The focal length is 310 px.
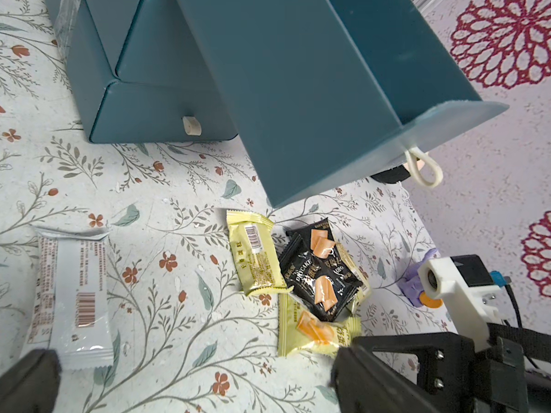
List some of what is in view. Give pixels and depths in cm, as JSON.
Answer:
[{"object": "yellow cookie", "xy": [314, 331], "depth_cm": 30.2}]

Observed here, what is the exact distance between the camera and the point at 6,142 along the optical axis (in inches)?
7.58

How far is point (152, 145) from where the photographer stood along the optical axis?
0.294 metres

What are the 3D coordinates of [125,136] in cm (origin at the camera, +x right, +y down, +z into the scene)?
(-13.9, -6.1, 25.9)

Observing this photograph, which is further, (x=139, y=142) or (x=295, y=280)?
(x=295, y=280)

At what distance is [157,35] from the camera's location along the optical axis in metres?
0.184

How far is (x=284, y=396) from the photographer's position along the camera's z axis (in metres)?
0.273

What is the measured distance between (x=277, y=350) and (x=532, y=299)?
51.1cm

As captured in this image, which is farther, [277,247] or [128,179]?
[277,247]

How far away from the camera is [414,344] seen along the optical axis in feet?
1.003

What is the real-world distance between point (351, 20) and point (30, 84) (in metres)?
0.285

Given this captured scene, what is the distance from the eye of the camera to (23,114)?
21.1cm

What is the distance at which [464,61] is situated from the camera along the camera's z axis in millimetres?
672

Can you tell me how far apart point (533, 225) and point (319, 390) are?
0.493m

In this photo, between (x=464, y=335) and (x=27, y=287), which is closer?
(x=27, y=287)

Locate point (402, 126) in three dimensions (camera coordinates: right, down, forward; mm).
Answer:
(36, -23, 103)

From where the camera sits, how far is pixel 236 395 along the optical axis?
0.240 meters

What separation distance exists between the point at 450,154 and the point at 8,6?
0.739m
